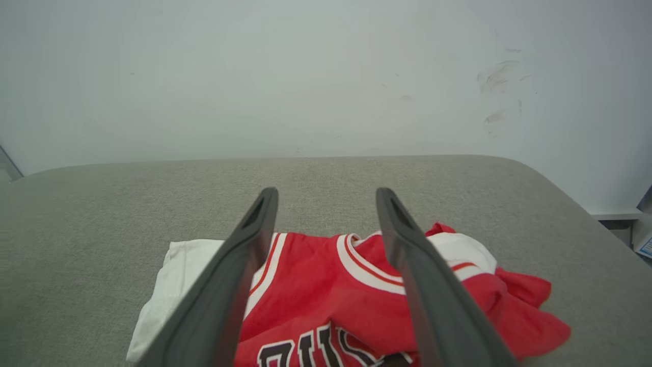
Is the surface at (282, 314) less than 100 mm out from the lens? No.
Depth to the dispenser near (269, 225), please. Dispenser not visible.
What distance separates the garment near (326, 306) from the camera? 170 mm.
Estimate depth: the surface at (59, 90). 615 mm.
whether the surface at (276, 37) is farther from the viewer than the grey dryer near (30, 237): No grey dryer in this image.
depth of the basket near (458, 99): Not in frame.
